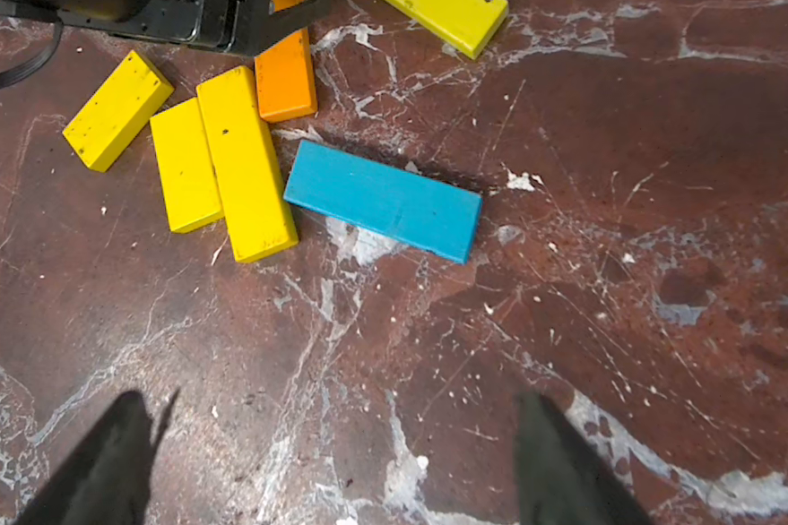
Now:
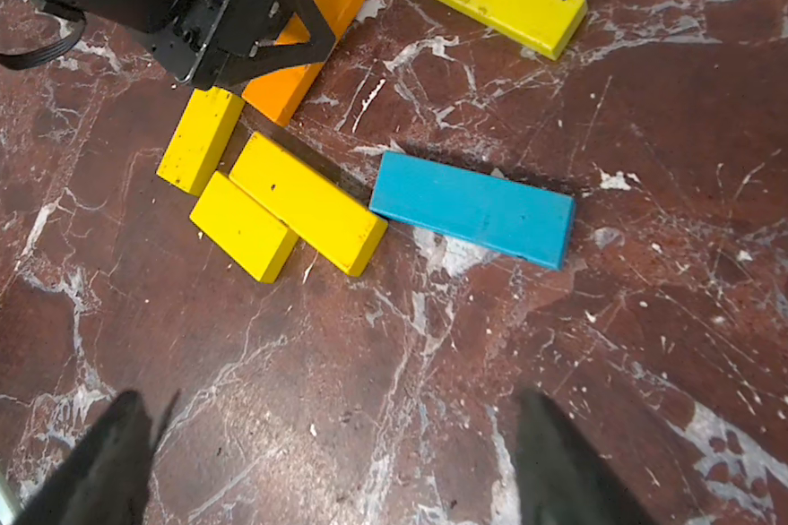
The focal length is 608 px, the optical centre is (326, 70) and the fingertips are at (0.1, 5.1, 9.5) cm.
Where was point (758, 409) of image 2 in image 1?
[628, 397]
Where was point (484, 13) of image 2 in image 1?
[410, 6]
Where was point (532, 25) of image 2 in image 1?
[456, 23]
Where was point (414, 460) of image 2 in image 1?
[314, 441]
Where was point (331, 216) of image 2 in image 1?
[255, 201]
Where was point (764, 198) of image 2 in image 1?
[650, 206]
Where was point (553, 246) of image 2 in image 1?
[460, 242]
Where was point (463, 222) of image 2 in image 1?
[376, 215]
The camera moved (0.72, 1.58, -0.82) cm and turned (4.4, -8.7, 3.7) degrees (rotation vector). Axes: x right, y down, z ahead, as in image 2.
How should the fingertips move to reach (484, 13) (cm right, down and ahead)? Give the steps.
Match in image 1: (410, 6)
Lens distortion: small
Corrected for the turn = (410, 6) rotated by (-4.4, 8.7, -3.7) degrees = (503, 43)
Disparity in y = 43 - 13 = 30 px
Pixels from centre = 43 - 70 = -27 px
Depth = (focal length × move down - pixels from centre × move ahead) / disparity = (608 × 1.58 - (-27) × (-0.82)) / 30 = (960.64 - 22.14) / 30 = 938.5 / 30 = 31.3 cm
Right of the camera ≈ 8.2 cm
Down from the camera ≈ -2.7 cm
From the fingertips = (right, down, depth) - fingertips = (8.2, -2.7, 31.3) - (0.1, 5.1, 9.5) = (8.1, -7.8, 21.8) cm
Would closing now pinch that exact spot? no
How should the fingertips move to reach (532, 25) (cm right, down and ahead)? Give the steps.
Match in image 1: (456, 23)
Lens distortion: small
Corrected for the turn = (456, 23) rotated by (-4.4, 8.7, -3.7) degrees = (554, 57)
Disparity in y = 57 - 25 = 32 px
Pixels from centre = 57 - 70 = -13 px
Depth = (focal length × move down - pixels from centre × move ahead) / disparity = (608 × 1.58 - (-13) × (-0.82)) / 32 = (960.64 - 10.66) / 32 = 949.98 / 32 = 29.7 cm
Right of the camera = (x - centre x) × depth / focal length = (532 - 326) × 29.7 / 608 = 10.1 cm
Down from the camera = (y - centre y) × depth / focal length = (25 - 70) × 29.7 / 608 = -2.2 cm
From the fingertips = (right, down, depth) - fingertips = (10.1, -2.2, 29.7) - (0.1, 5.1, 9.5) = (10.0, -7.3, 20.2) cm
Would closing now pinch that exact spot? no
